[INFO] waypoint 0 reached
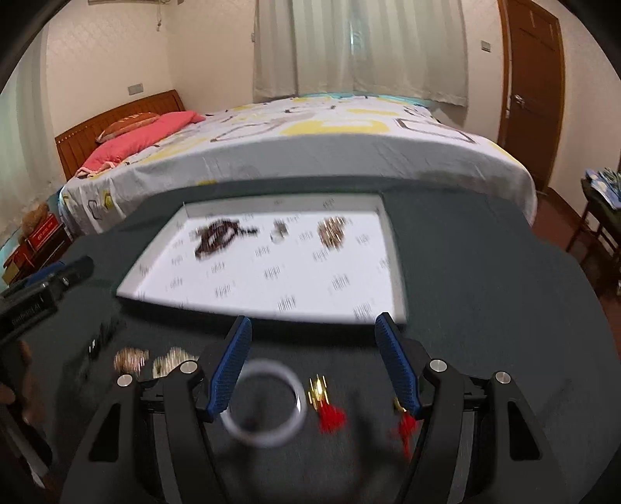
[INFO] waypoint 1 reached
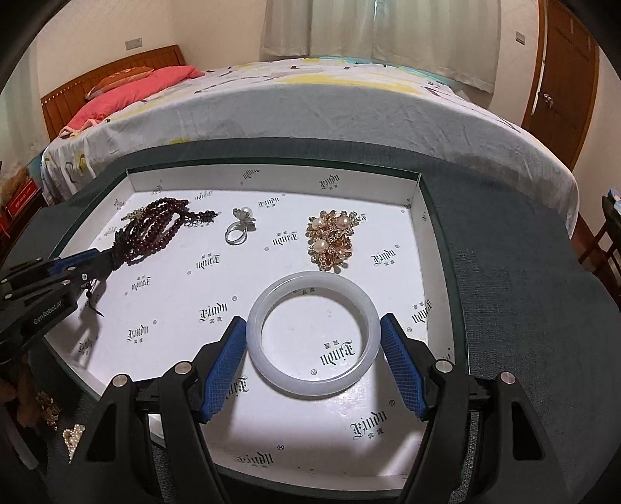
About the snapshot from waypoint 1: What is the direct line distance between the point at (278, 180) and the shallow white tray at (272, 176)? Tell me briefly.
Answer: Around 0.6 cm, point to point.
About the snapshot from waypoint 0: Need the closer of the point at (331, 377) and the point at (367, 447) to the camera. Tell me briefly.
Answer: The point at (367, 447) is closest.
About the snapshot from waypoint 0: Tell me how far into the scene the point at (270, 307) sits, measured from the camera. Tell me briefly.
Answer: Approximately 22.7 cm.
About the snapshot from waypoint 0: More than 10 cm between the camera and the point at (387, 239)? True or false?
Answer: true
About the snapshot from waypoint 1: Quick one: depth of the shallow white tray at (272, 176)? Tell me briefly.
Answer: Close to 20.1 cm.
